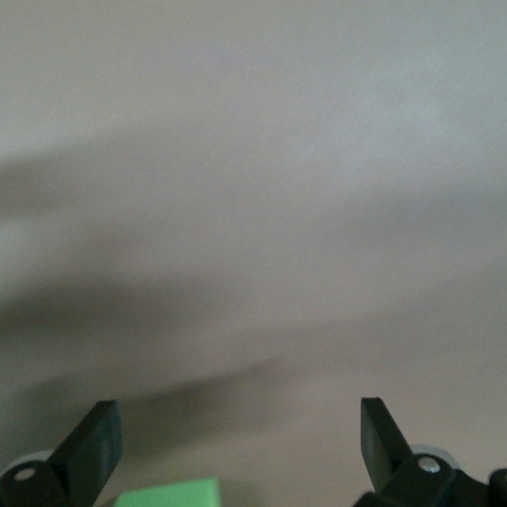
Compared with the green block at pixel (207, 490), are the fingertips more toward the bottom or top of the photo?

Top.

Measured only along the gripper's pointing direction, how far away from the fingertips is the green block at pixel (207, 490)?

8.2 centimeters.

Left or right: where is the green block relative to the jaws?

Left.

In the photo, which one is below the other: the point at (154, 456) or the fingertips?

The point at (154, 456).

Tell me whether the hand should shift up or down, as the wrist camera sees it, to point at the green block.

Down.

